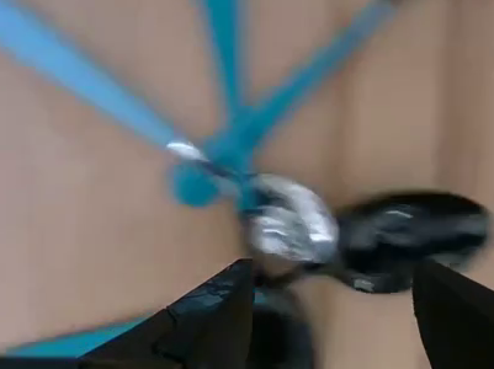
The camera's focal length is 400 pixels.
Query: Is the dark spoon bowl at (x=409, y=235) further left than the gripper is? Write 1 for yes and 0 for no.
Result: 0
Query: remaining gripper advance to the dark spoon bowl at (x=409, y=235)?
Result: 42 mm
